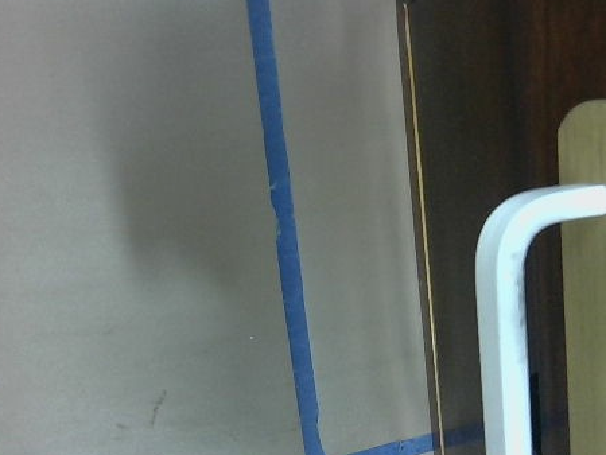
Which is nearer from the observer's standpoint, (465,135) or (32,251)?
(465,135)

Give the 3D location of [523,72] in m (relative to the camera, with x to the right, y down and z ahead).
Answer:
(0.067, -0.048, 0.190)

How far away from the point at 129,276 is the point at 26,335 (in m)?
0.050

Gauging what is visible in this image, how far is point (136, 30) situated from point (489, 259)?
193 millimetres

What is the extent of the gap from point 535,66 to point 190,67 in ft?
0.507

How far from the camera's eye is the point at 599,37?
152mm

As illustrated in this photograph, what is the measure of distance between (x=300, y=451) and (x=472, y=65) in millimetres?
200

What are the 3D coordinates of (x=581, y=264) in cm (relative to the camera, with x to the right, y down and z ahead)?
(7.4, 1.0, 16.1)

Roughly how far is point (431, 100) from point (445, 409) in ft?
0.490

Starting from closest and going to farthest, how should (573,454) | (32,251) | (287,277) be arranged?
(573,454)
(32,251)
(287,277)

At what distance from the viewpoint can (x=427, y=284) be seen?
30.1cm

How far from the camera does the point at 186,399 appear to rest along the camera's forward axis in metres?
0.294

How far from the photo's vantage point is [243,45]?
0.284m

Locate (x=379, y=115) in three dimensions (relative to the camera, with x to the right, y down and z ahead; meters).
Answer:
(0.037, -0.054, 0.300)

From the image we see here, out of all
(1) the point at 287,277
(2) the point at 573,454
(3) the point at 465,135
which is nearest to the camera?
(2) the point at 573,454

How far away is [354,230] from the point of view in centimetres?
30.3

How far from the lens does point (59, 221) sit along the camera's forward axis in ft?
0.903

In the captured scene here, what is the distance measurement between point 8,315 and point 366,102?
0.606 ft

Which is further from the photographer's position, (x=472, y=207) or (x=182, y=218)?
(x=182, y=218)

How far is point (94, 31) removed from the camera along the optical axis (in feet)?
0.891

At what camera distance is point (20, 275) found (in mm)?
274

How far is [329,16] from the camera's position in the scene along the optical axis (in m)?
0.291

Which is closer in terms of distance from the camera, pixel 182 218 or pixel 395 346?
pixel 182 218
